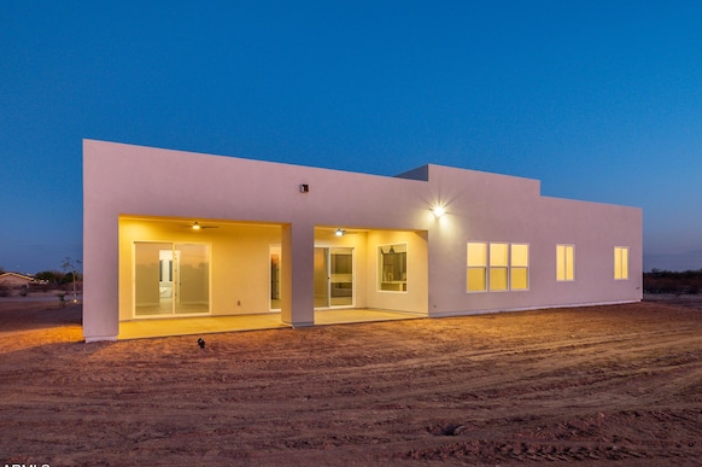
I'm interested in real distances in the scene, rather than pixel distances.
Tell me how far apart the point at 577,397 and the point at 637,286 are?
16061mm

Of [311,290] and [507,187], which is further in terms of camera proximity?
[507,187]

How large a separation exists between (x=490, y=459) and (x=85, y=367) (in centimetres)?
610

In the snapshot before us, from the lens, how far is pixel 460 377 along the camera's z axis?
648 cm

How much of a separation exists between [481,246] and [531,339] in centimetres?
520

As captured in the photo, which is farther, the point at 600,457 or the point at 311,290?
the point at 311,290

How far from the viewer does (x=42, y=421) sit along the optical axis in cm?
459

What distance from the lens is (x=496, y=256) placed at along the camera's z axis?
14816 mm

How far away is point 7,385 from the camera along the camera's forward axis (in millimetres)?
6014

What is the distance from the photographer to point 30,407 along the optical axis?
507cm

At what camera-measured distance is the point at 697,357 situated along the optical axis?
26.0 ft

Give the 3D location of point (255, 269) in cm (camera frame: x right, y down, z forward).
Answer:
(-283, 107, 1364)

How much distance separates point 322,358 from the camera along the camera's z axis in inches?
304

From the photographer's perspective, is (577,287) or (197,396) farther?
(577,287)

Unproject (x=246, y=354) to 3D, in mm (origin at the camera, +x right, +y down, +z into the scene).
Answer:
(-1825, 2109, 8088)

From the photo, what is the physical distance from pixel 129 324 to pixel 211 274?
2.43 metres

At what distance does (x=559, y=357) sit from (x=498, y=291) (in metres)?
7.03

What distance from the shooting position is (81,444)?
395cm

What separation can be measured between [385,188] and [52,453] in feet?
32.5

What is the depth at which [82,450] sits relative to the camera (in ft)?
12.6

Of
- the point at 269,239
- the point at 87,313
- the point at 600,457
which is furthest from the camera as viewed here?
the point at 269,239

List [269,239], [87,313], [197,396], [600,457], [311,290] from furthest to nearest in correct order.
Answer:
[269,239] → [311,290] → [87,313] → [197,396] → [600,457]

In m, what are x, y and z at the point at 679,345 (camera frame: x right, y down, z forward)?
(6.47, 2.21, 9.11)
